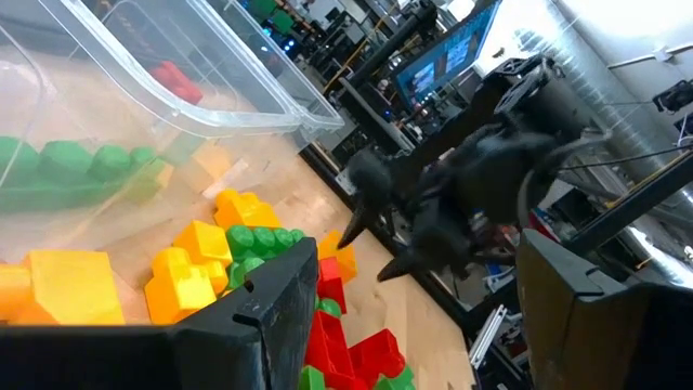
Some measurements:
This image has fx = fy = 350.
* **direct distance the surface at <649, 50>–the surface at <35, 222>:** 5.20 meters
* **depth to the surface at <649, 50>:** 3.76 meters
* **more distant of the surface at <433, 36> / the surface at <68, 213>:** the surface at <433, 36>
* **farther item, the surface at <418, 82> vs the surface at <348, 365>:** the surface at <418, 82>
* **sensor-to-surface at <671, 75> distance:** 3.72 meters
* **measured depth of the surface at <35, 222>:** 0.18 meters
